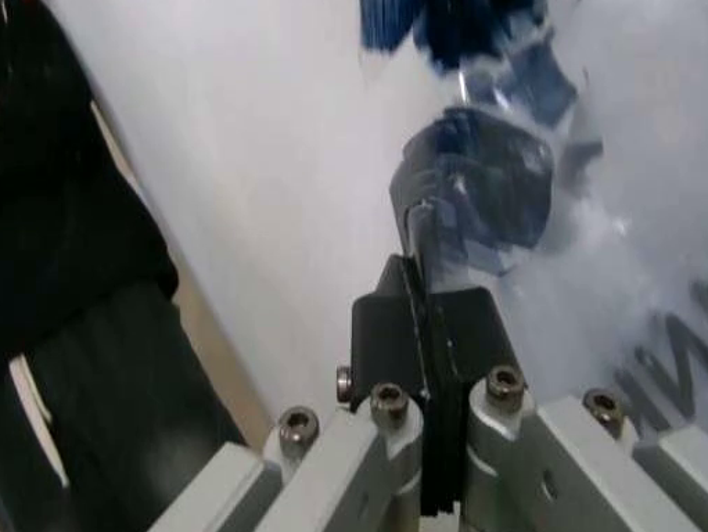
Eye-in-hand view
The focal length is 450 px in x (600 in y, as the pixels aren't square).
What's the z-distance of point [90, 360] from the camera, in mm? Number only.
715
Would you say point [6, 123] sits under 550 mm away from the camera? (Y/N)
N.
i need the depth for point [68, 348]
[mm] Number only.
714
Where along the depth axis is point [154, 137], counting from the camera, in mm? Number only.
677
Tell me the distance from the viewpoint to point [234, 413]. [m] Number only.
0.81
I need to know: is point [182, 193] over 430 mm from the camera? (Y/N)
Y.
